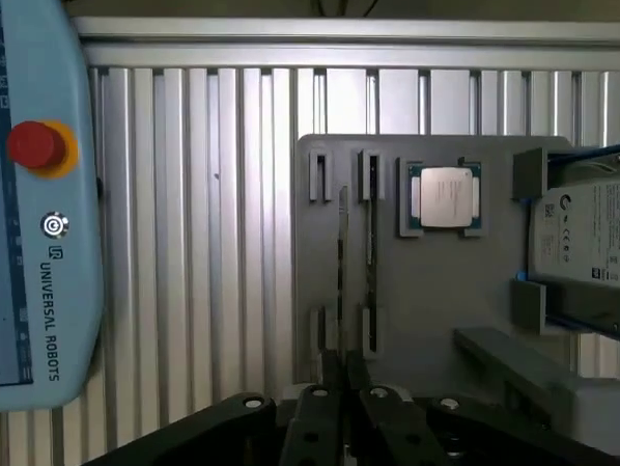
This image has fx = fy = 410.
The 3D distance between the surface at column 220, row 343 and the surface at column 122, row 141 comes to 6.6 in.
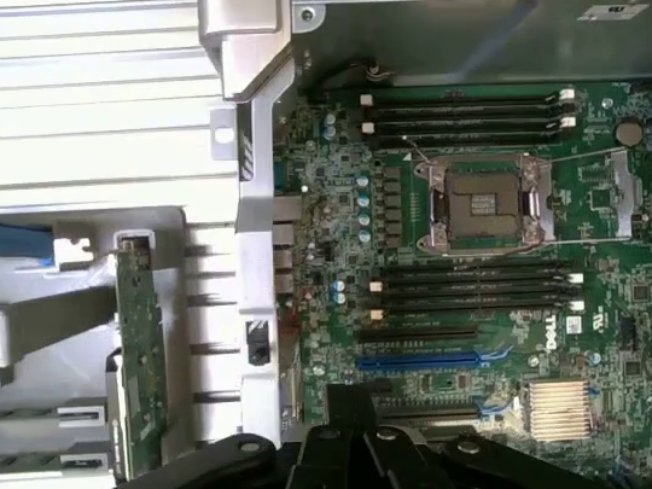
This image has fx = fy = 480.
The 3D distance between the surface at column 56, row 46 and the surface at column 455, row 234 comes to 13.7 in.
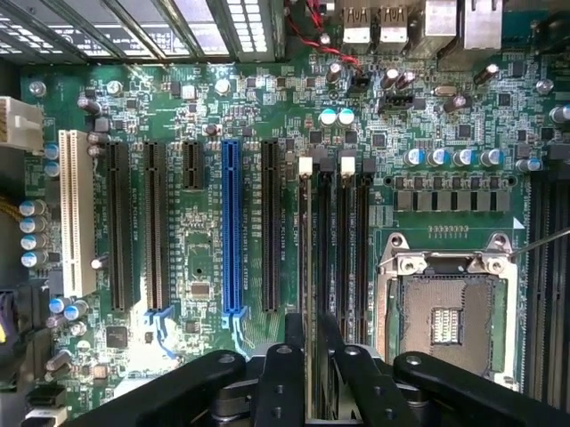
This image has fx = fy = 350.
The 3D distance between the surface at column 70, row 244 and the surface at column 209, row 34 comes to 4.9 in.
